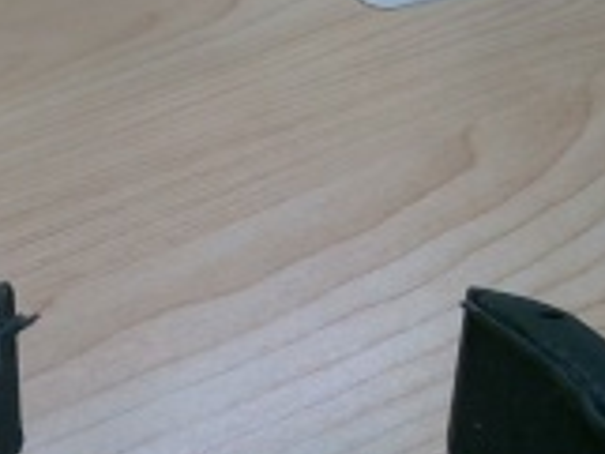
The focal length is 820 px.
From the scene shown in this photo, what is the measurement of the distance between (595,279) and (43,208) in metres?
0.14

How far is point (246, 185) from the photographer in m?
0.22

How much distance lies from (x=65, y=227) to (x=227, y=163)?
5.0cm

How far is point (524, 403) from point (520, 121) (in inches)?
7.40

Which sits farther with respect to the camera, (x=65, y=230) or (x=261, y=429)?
(x=65, y=230)

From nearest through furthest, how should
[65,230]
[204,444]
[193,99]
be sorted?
1. [204,444]
2. [65,230]
3. [193,99]

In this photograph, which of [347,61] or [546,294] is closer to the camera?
[546,294]

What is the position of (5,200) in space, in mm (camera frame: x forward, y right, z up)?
(200, -76, 7)

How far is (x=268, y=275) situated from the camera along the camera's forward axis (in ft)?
0.65

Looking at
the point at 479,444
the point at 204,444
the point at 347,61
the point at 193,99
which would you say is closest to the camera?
the point at 479,444

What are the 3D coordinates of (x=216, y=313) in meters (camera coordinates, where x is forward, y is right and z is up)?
(0.187, -0.020, -0.020)

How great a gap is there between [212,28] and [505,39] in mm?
98

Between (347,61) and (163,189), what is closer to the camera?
(163,189)

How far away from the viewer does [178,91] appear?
244 millimetres

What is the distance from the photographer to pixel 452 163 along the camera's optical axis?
0.787 ft

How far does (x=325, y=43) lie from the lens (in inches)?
10.84

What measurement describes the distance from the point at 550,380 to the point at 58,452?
0.11 m

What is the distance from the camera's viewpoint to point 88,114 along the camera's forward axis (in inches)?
9.06

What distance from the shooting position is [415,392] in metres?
0.18

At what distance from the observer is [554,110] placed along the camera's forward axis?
26.7cm

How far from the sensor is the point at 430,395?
0.18 m

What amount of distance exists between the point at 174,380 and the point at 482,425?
94 mm

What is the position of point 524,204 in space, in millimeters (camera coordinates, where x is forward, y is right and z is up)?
(232, 57, 5)
